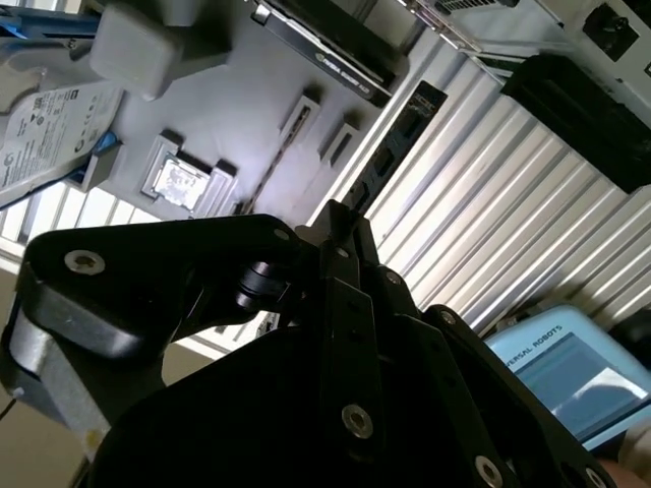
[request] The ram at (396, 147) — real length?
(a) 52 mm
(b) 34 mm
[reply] a
